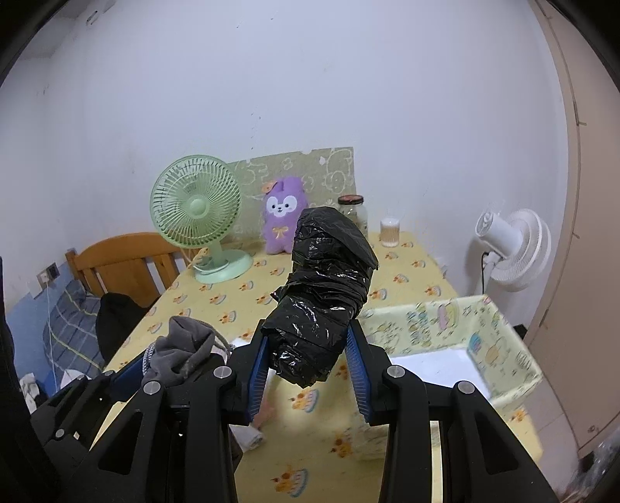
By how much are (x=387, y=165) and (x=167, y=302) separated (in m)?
0.733

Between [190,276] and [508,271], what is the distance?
3.192ft

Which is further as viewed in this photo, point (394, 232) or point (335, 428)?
point (394, 232)

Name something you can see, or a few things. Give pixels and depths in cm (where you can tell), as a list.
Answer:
- fabric storage box [500,337]: 20.9 cm
- white fan [515,248]

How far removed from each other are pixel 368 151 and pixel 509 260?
0.571 m

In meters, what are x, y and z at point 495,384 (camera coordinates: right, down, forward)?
(0.231, 0.146, 0.199)

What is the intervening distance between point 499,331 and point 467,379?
8.1cm

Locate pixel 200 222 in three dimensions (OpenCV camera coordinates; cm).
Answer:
(-23.4, -9.6, 47.7)

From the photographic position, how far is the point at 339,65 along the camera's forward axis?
0.515 metres

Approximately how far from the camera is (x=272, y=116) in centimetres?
60.4

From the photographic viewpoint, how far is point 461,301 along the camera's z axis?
0.260 m

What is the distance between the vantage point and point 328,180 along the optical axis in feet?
2.273

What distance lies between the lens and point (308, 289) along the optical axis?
119 millimetres

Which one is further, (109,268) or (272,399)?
(109,268)

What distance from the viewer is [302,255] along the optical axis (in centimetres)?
13.1

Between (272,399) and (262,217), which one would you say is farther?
(262,217)

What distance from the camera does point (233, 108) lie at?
589mm

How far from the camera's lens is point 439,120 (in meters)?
0.568
